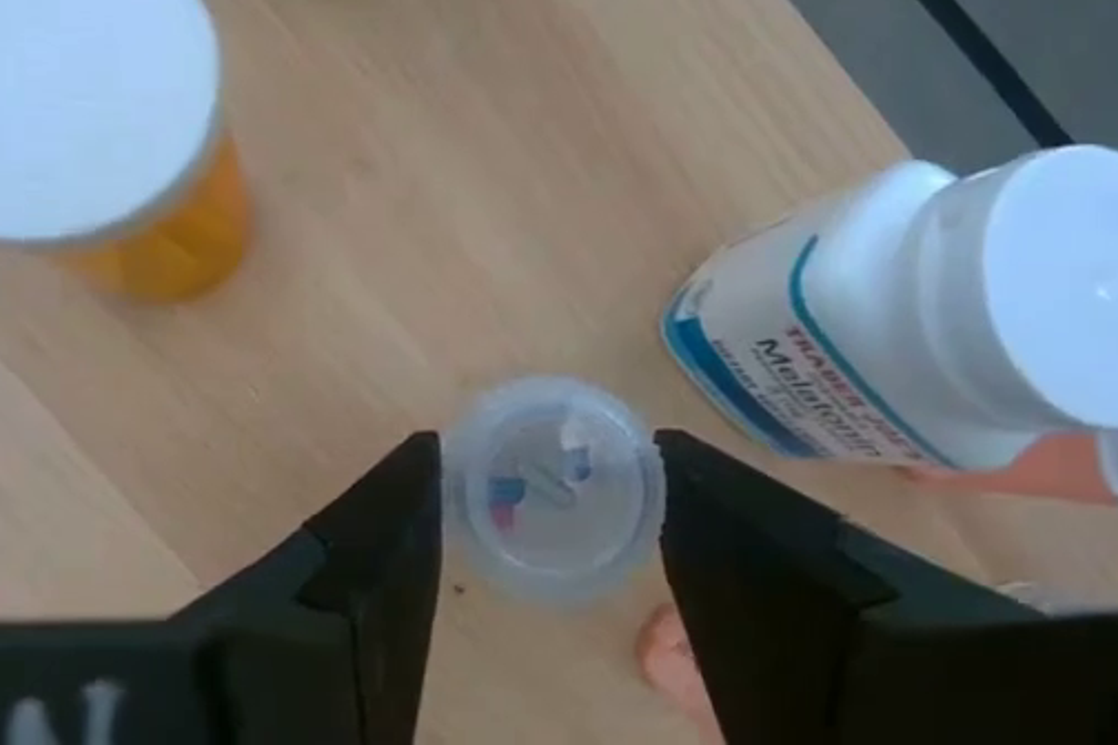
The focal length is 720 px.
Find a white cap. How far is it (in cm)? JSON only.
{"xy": [21, 58], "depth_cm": 8.9}
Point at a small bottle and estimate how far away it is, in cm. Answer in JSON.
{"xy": [946, 320], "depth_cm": 9.4}
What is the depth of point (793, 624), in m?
0.07
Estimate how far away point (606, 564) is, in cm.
10.2
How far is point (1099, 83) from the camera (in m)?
1.07
